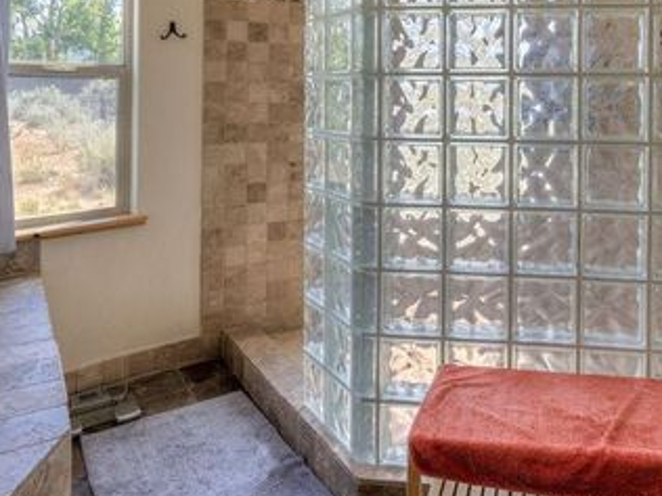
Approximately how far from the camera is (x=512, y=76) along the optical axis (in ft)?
5.24

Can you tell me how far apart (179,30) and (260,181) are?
727 millimetres

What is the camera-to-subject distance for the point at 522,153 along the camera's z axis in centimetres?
163

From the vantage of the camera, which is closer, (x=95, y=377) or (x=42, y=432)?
(x=42, y=432)

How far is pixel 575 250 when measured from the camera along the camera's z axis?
1655 millimetres

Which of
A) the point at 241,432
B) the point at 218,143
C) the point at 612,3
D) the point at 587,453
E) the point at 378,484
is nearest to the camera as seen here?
the point at 587,453

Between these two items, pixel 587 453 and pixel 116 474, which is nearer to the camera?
pixel 587 453

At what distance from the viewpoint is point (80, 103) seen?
8.05ft

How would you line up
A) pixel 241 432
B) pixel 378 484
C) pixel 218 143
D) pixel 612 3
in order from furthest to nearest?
pixel 218 143, pixel 241 432, pixel 378 484, pixel 612 3

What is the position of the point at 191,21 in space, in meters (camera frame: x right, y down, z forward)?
(-0.57, -0.95, 2.56)

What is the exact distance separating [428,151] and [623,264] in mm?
586

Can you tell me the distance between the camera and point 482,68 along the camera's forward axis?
5.27ft

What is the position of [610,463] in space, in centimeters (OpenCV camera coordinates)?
(54, 40, 126)

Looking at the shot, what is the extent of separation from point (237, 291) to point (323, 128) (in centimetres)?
116

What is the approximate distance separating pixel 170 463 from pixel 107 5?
1699 mm

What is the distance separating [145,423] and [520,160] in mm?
1601

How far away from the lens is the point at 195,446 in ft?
7.29

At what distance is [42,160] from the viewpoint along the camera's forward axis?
2.41 m

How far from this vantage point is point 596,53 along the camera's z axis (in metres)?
1.56

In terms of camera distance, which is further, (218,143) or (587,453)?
(218,143)

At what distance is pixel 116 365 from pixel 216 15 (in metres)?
1.50

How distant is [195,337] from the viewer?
2829mm

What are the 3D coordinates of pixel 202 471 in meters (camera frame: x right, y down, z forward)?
(-0.40, 0.68, 2.09)
